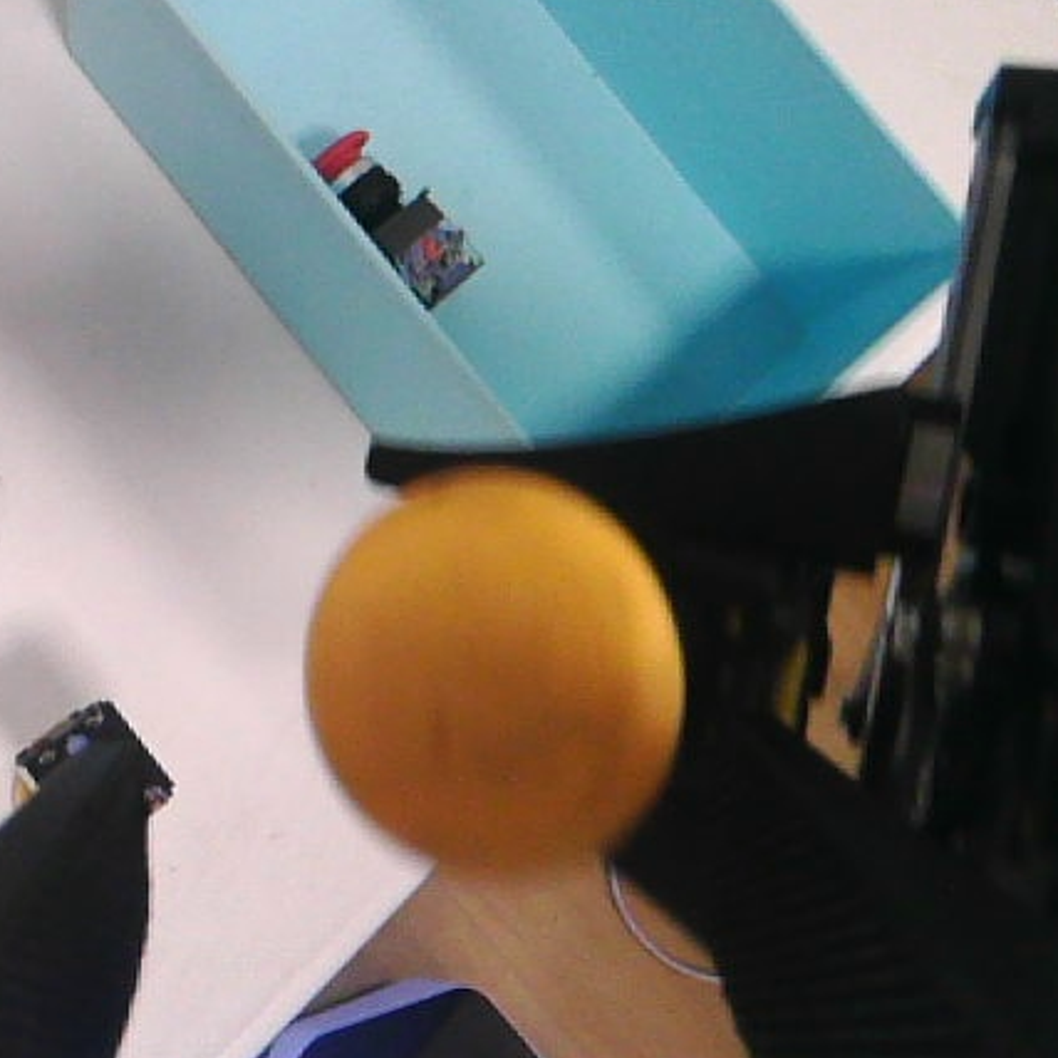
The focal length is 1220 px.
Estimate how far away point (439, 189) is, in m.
0.53
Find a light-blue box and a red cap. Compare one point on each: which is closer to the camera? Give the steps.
Light-blue box: pixel (702, 229), depth ≈ 58.1 cm
Red cap: pixel (345, 149), depth ≈ 48.7 cm
Depths: 48.7 < 58.1
Closer: red cap
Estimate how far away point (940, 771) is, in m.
0.15
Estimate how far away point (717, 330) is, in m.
0.57
